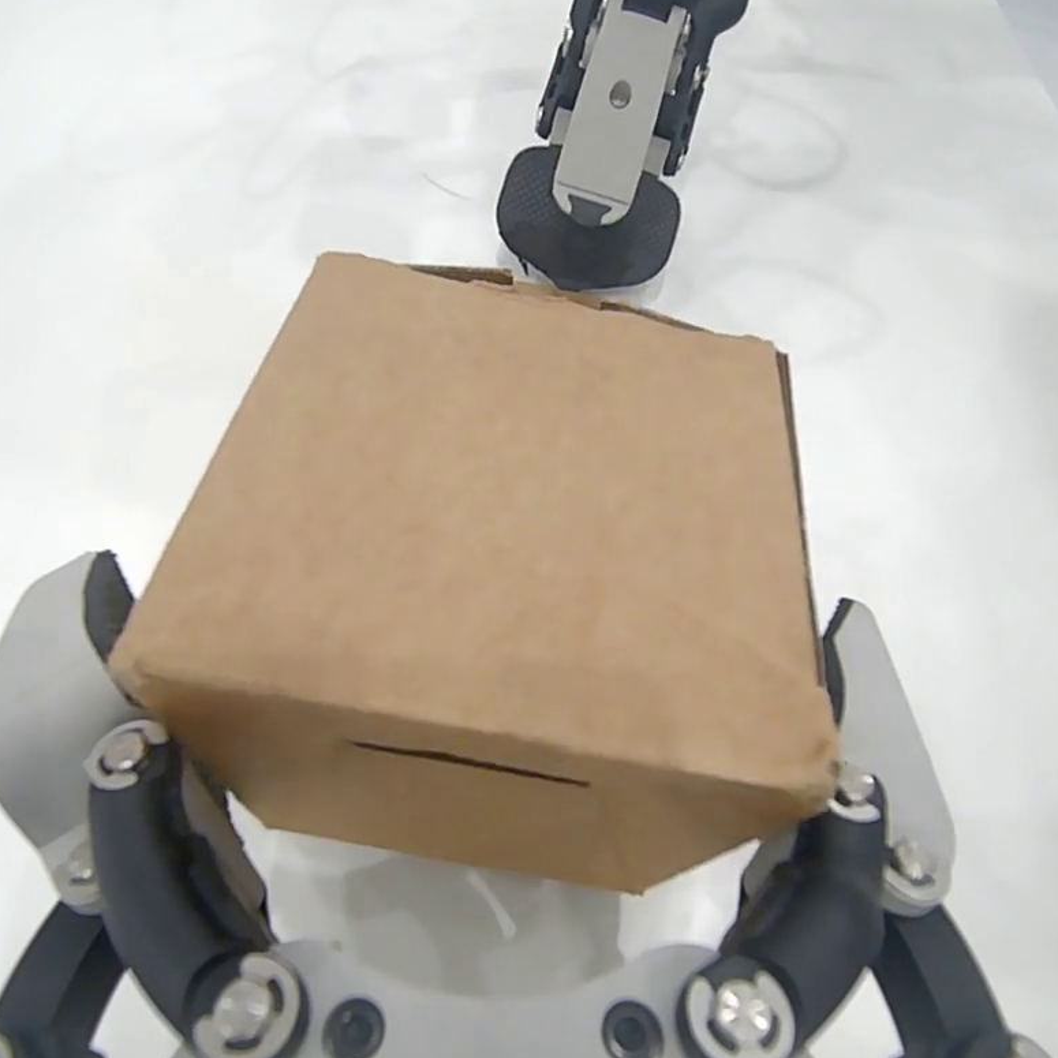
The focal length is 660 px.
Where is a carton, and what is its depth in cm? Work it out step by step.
Position in the image: (496, 549)
Endpoints: (185, 512), (814, 632)
Span in pixels = sqrt((814 - 185)^2 + (632 - 512)^2) = 640 px
True span ≈ 8.3 cm
Depth = focal length * true span / span in pixels = 660 * 8.3 / 640 = 8.6 cm
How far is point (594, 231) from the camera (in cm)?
20.4
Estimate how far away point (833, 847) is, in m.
0.076
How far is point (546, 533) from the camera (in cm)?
8.7
